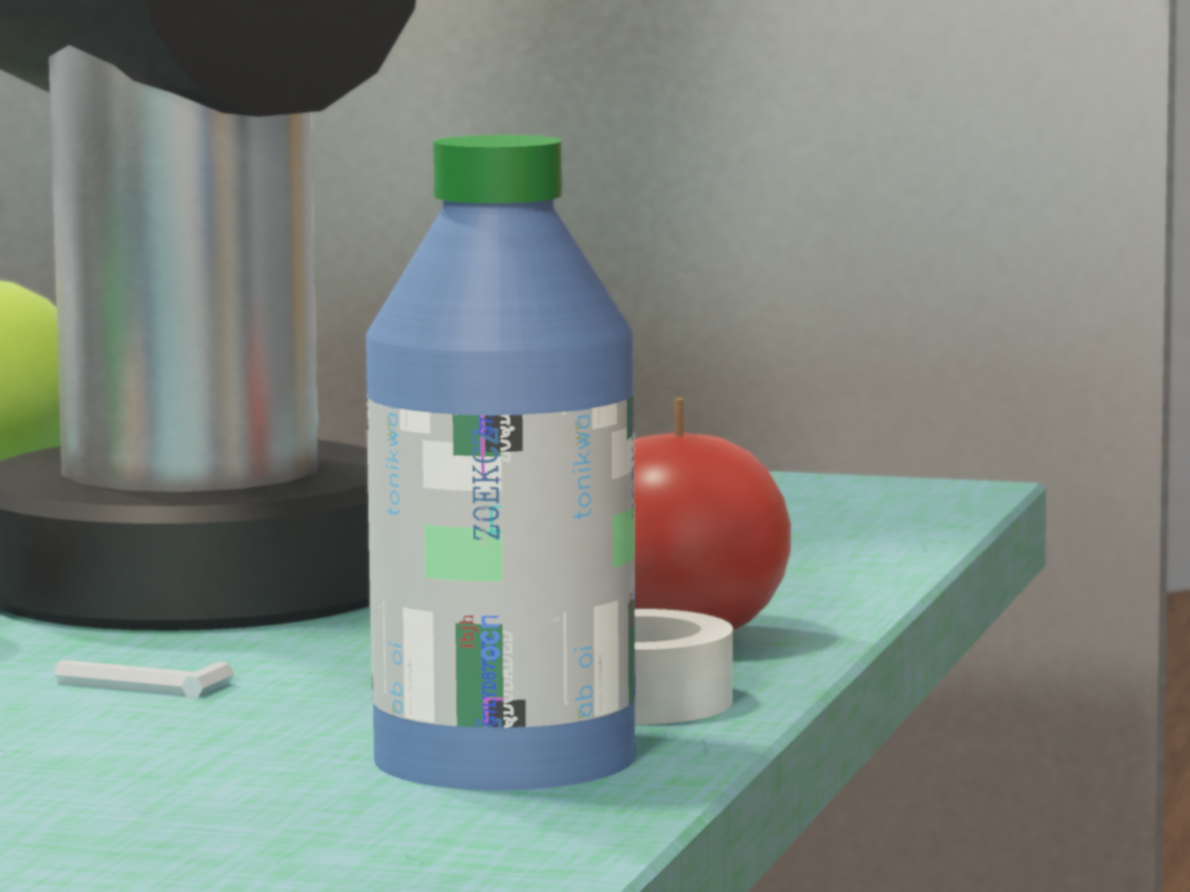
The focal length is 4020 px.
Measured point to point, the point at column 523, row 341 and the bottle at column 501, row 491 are thirty-five millimetres apart.
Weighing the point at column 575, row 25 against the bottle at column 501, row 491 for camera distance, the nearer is the bottle at column 501, row 491.
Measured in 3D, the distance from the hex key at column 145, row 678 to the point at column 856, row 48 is five hundred sixty-six millimetres.
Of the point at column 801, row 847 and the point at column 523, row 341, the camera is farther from the point at column 801, row 847.
